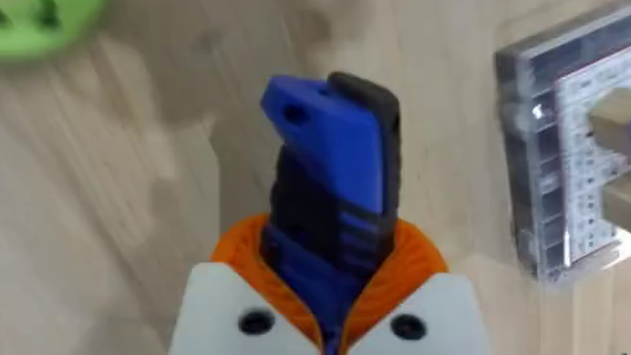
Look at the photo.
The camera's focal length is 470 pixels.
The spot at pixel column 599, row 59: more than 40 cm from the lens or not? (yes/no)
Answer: No
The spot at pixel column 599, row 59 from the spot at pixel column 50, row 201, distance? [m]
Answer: Roughly 0.32 m.
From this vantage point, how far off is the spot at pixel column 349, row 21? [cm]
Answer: Looks like 26 cm.
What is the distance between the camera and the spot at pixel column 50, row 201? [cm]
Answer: I'd say 24 cm.
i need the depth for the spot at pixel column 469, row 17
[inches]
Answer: 11 in.
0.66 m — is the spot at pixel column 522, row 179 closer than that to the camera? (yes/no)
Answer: Yes
